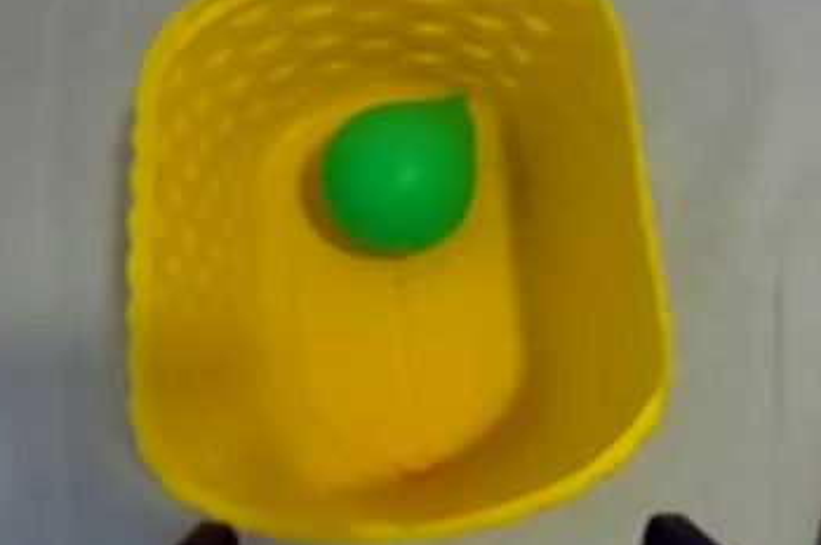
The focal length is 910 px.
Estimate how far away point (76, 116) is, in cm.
45.5
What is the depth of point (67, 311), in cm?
44.1
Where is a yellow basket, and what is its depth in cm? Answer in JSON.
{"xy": [384, 398], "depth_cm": 42.5}
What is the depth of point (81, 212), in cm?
44.8
